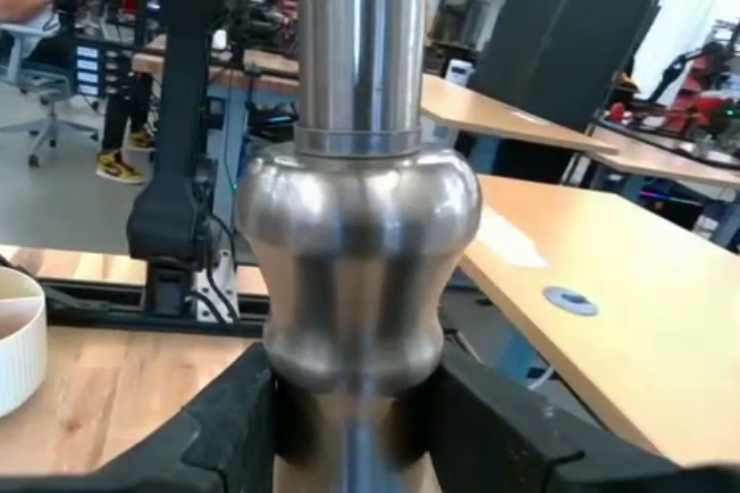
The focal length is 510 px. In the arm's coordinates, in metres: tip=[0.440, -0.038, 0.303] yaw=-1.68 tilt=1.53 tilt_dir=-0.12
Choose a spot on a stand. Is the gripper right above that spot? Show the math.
Stand: at (355, 286)
Spot straight below the gripper: below the picture
Error right in the picture ≈ -0.007 m
Error up in the picture ≈ -0.024 m, ignoring height (the point only appears above the landing spot because of the viewpoint)
Picture right, in the arm's axes = (cos(yaw), sin(yaw)) = (cos(-1.68), sin(-1.68)) = (-0.109, -0.994)
Picture up, in the arm's axes = (-sin(yaw), cos(yaw)) = (0.994, -0.109)
Move = error right × picture right + error up × picture up = -0.007 × (-0.109, -0.994) + (-0.024) × (0.994, -0.109) = (-0.023, 0.010) m
Target = tip + move = (0.440, -0.038) + (-0.023, 0.010) = (0.417, -0.028) m
Distance to move = √((-0.023)² + 0.010²) = 0.025 m
Lined up (within 0.02 m)? 0.025 ≥ 0.02, so no
